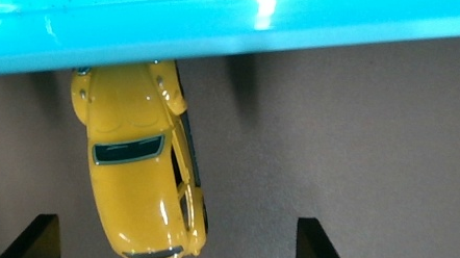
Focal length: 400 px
Question: Gripper to the right of the yellow beetle car at x=130, y=106?
Answer: yes

Question: Approaching the yellow beetle car at x=130, y=106: gripper down or up in the image?
Answer: up

Question: Is 2.2 centimeters forward too far, in the sense that the gripper's fingertips would go past the yellow beetle car at x=130, y=106?
Answer: yes

